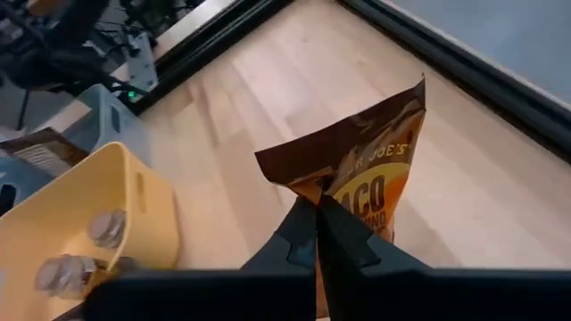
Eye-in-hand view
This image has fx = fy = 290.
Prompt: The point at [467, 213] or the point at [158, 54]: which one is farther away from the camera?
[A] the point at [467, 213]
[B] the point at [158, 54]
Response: [B]

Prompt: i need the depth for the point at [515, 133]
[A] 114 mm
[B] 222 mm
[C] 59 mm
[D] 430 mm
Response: [B]

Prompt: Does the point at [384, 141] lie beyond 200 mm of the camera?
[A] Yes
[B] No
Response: [B]

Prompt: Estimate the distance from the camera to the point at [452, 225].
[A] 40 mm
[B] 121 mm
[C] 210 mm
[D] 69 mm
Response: [C]

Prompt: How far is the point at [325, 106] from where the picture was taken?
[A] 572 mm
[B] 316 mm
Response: [B]

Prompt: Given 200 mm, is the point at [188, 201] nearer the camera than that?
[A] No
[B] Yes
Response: [A]

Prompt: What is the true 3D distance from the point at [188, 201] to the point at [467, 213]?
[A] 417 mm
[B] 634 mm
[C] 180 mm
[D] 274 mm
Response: [D]

